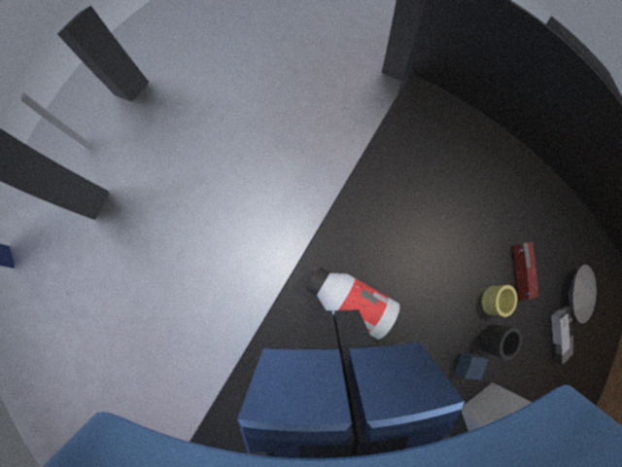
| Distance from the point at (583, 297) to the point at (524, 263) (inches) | 9 inches |
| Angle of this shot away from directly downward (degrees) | 13° |
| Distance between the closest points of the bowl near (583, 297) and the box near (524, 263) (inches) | 4 inches |
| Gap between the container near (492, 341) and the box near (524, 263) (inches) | 2 inches |
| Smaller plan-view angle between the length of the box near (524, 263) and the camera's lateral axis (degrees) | 86° |
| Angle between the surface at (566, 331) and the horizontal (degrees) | 2° |
